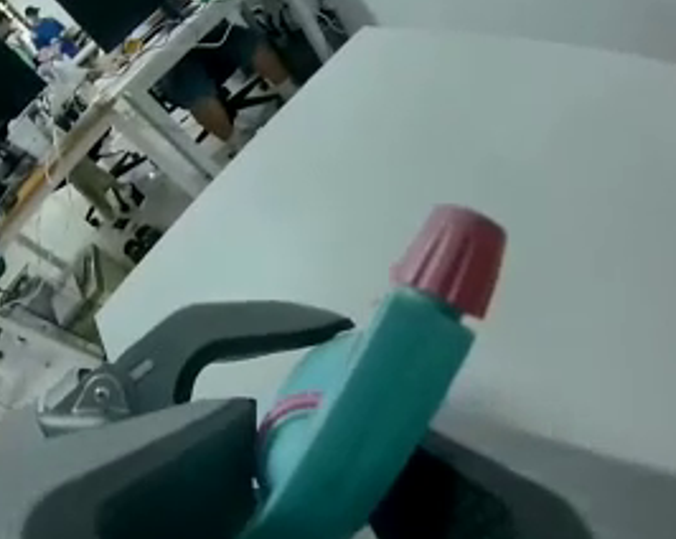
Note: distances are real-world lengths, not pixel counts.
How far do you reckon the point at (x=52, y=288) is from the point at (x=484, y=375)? 181 cm
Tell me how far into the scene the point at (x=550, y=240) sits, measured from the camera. 27 cm
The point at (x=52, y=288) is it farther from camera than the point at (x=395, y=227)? Yep
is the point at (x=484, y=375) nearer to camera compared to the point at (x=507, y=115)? Yep
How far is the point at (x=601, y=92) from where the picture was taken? 30 cm
